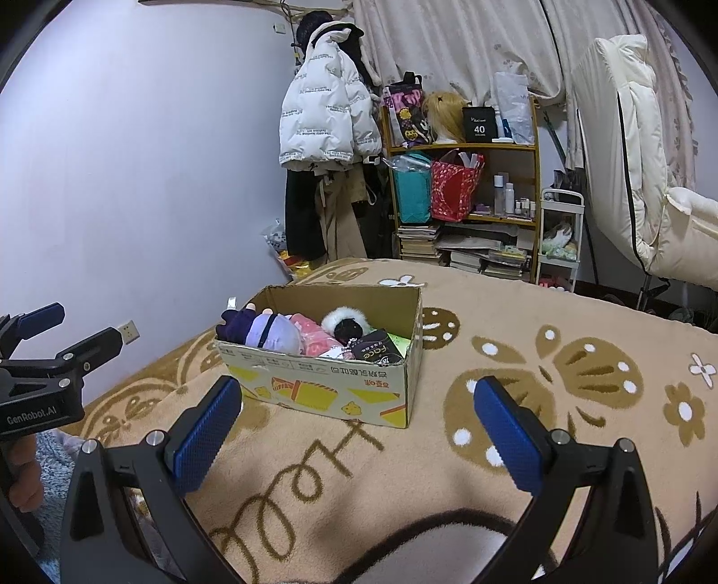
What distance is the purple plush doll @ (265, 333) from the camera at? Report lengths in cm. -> 30.8
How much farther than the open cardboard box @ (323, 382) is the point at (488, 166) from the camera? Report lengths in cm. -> 82.1
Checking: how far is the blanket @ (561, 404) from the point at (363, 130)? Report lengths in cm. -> 116.1
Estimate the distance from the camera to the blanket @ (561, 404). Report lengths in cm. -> 26.3
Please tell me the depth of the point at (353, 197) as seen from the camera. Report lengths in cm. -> 129.5
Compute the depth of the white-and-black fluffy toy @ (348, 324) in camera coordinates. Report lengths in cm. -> 35.2
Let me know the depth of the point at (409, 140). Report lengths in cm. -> 109.4
